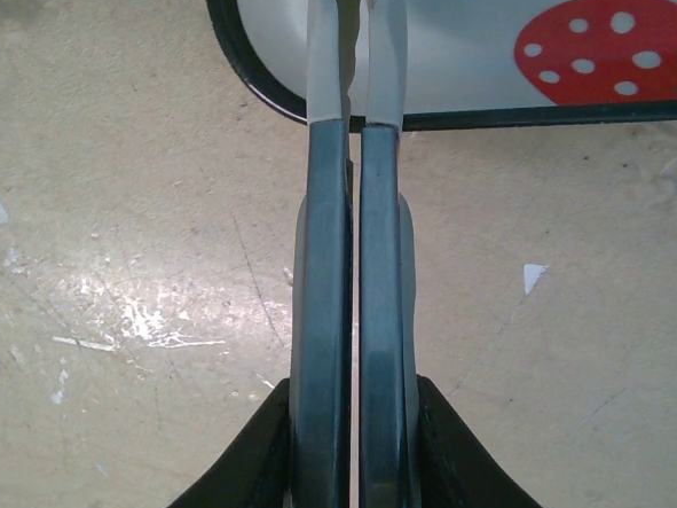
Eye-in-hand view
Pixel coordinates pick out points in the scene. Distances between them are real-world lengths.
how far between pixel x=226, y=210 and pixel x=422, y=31 Approx. 9.6 cm
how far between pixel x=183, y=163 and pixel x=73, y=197 Approx. 4.6 cm
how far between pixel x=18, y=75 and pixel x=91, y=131 Approx. 3.0 cm
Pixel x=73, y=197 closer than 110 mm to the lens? No
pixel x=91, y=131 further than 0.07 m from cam Yes
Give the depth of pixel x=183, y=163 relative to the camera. Approx. 16.9 cm
